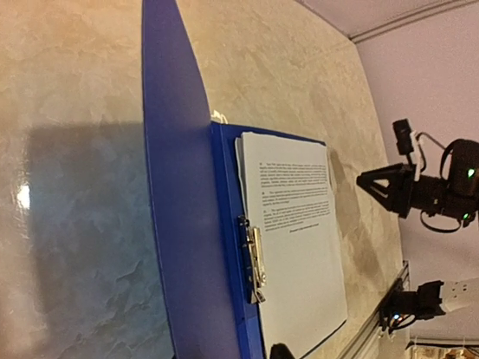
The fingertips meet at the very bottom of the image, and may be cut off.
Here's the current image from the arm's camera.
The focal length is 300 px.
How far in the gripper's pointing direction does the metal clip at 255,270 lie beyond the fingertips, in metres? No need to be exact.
Roughly 0.19 m

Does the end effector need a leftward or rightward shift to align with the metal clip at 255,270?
Right

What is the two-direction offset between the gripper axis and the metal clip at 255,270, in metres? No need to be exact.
Right 0.02 m and down 0.11 m

